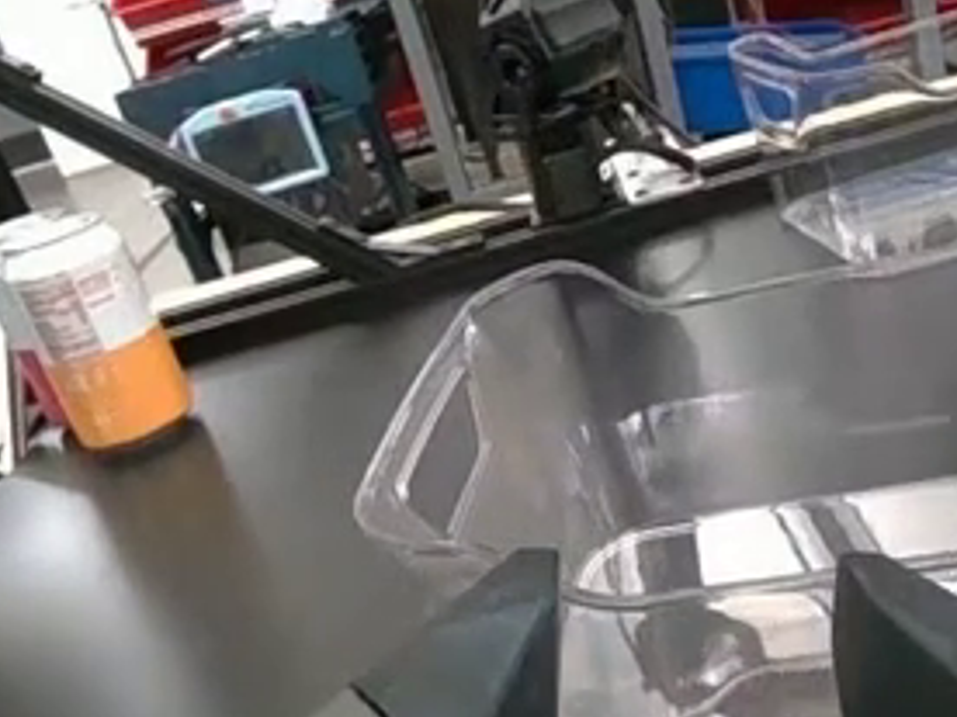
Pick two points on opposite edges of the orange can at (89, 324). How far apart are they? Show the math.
True span ≈ 6.4 cm
Opposite edges: (36, 351), (148, 295)
Apparent span = √((148 - 36)² + (351 - 295)²) = 125 px
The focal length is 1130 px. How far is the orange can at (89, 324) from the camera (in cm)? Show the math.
Depth = focal length × true span / apparent span = 1130 × 6.4 / 125 = 57.9 cm
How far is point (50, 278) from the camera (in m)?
0.574
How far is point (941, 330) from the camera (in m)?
0.401
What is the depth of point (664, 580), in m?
0.390
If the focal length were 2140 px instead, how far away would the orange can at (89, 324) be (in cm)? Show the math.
Depth = focal length × true span / apparent span = 2140 × 6.4 / 125 = 109.6 cm
